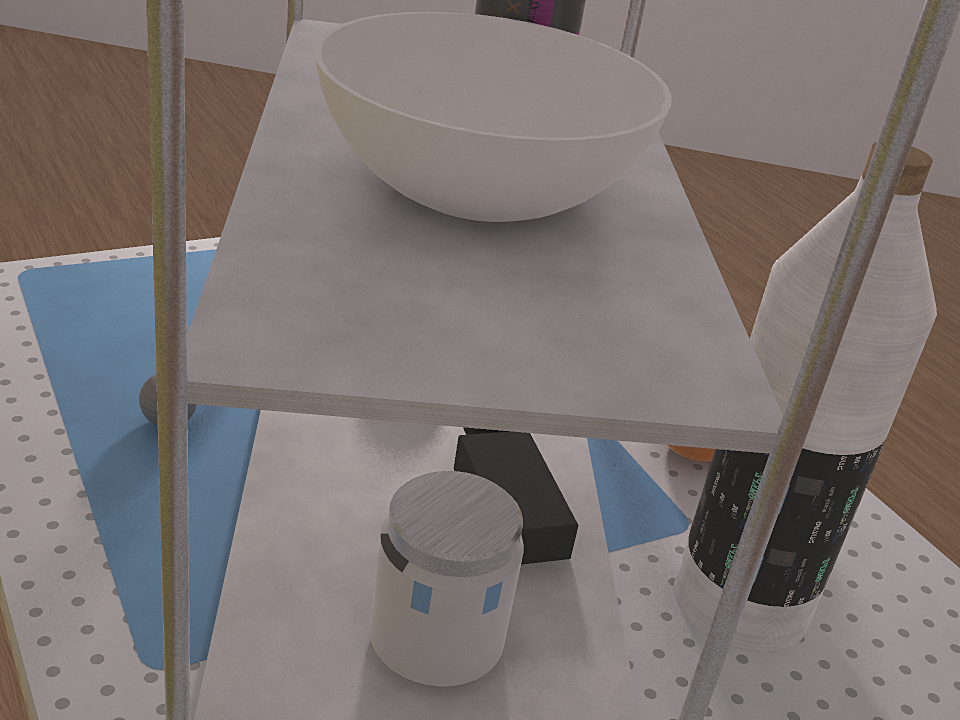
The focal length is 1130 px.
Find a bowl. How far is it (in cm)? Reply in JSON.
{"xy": [491, 97], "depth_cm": 64.5}
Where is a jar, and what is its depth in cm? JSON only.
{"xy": [446, 578], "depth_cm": 58.1}
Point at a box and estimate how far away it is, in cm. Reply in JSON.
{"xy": [527, 486], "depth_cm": 73.5}
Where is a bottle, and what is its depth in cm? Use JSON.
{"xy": [835, 429], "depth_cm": 60.2}
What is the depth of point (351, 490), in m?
0.755
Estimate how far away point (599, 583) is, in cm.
71.2
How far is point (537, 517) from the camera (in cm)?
71.0
